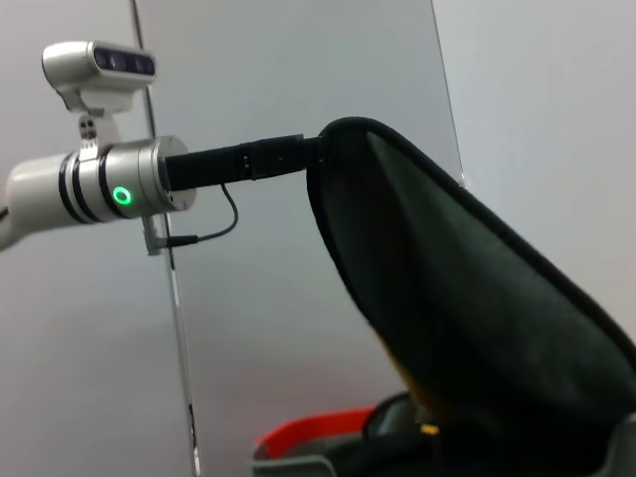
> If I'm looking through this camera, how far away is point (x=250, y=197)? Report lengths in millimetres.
Maybe 787mm.
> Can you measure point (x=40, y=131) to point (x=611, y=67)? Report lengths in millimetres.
About 626mm.
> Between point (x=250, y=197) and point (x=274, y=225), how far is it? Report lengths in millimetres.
~45mm
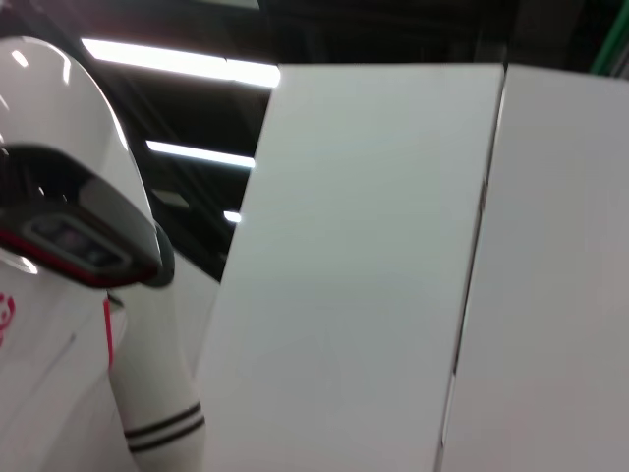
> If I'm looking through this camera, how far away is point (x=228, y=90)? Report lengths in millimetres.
Maybe 4243mm.
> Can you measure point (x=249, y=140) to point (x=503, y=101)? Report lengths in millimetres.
About 4057mm.
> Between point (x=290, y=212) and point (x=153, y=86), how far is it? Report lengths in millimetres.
~3759mm
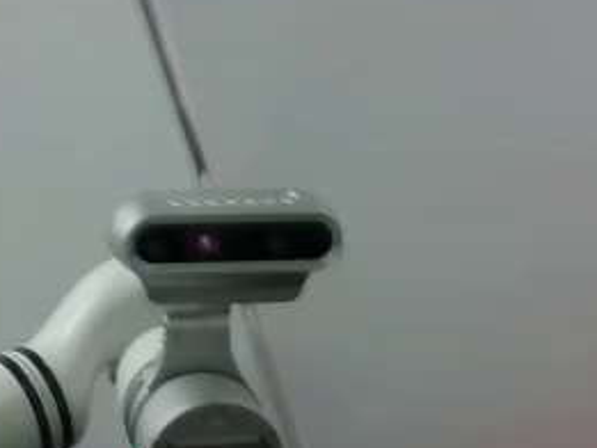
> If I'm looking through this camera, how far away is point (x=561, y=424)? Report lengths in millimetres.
Maybe 875mm.
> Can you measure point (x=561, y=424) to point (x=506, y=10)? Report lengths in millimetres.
About 265mm.
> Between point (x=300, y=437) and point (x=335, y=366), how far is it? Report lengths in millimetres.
~49mm
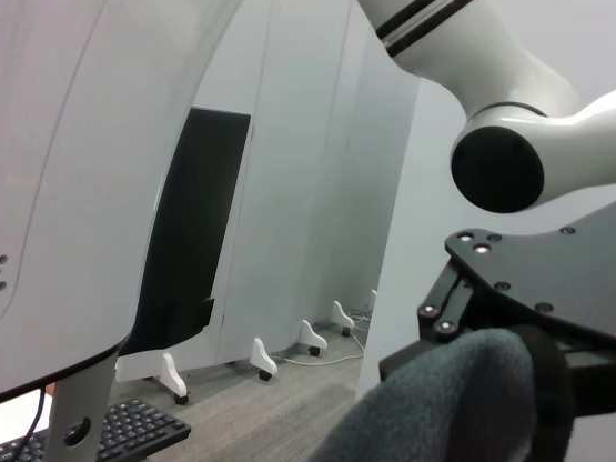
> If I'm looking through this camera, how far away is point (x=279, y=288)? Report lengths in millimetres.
Maybe 2709mm.
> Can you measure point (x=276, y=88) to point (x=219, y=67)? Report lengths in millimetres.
About 306mm.
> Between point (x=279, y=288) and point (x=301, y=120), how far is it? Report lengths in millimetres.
~675mm
